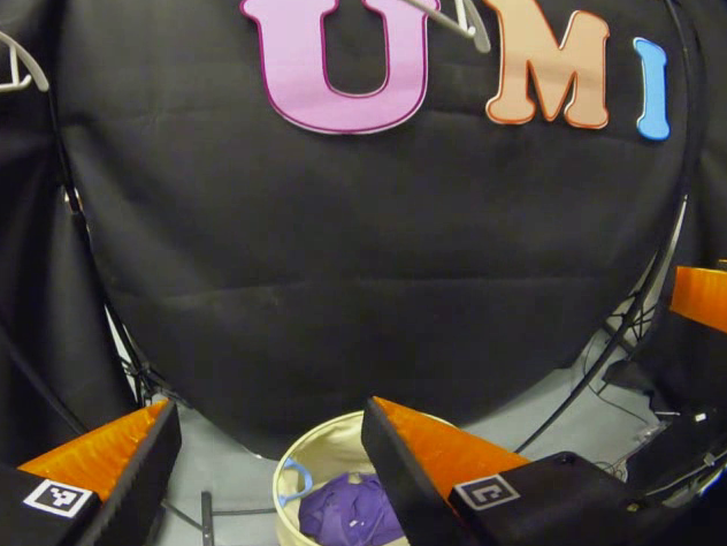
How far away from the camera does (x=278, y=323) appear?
69.7 centimetres

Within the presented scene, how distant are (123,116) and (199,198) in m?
0.204

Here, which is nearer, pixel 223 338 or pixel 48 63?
pixel 48 63

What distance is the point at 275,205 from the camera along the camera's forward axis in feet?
1.895

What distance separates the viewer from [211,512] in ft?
2.552

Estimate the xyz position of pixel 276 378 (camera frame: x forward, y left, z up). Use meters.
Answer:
(0.780, 0.184, -0.272)

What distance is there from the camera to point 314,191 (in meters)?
0.578

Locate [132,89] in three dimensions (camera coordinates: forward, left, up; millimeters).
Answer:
(417, 339, 326)

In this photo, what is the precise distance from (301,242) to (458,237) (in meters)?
0.289

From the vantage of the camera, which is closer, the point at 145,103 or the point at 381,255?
the point at 145,103

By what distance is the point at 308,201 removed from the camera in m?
0.585

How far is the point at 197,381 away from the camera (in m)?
0.741

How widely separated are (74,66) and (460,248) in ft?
2.521

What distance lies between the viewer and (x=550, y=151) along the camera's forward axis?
0.596 m

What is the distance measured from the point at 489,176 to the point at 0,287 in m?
0.818

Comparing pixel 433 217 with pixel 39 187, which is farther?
pixel 433 217

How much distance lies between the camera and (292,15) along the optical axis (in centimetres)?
42.0
